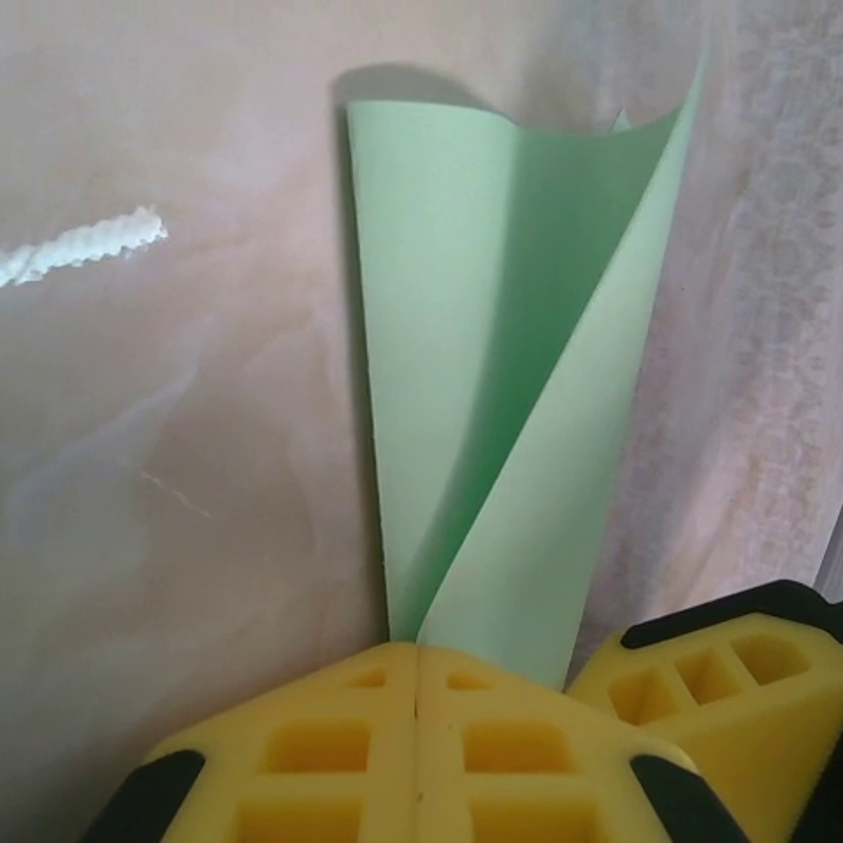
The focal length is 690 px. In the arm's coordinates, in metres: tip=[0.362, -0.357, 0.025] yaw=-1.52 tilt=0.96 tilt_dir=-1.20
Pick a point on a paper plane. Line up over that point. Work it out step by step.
Paper plane: pixel (476, 352)
Where the gripper would land: (377, 663)
Offset right in the picture ≈ 0.014 m
Offset up in the picture ≈ 0.043 m
Picture right, in the arm's axes = (cos(yaw), sin(yaw)) = (cos(-1.52), sin(-1.52)) = (0.051, -0.999)
Picture up, in the arm's axes = (-sin(yaw), cos(yaw)) = (0.999, 0.051)
Move = offset right × picture right + offset up × picture up = 0.014 × (0.051, -0.999) + 0.043 × (0.999, 0.051) = (0.044, -0.012) m
New position = tip + move = (0.362, -0.357) + (0.044, -0.012) = (0.406, -0.369) m
Distance to move = √(0.044² + (-0.012)²) = 0.046 m
Lined up to begin with (within 0.02 m)? 0.046 ≥ 0.02, so no
